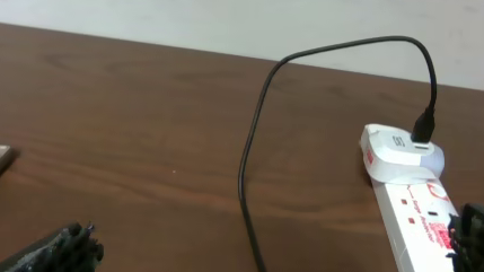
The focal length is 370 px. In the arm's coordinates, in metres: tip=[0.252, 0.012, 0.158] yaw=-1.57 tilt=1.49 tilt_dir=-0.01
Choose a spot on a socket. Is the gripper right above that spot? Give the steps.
Socket: at (422, 240)
Where the gripper would land: below the picture
Gap right in the picture ~ 0.145 m
Gap up in the picture ~ 0.137 m
Picture right, in the arm's axes = (cos(yaw), sin(yaw)) = (cos(-1.57), sin(-1.57)) = (0.001, -1.000)
Picture up, in the arm's axes = (-sin(yaw), cos(yaw)) = (1.000, 0.001)
Move = gap right * picture right + gap up * picture up = 0.145 * (0.001, -1.000) + 0.137 * (1.000, 0.001) = (0.137, -0.145) m
New position = tip + move = (0.252, 0.012) + (0.137, -0.145) = (0.389, -0.133) m
Length of the move = sqrt(0.137**2 + (-0.145)**2) = 0.199 m
Lined up (within 0.02 m)? 0.199 >= 0.02, so no
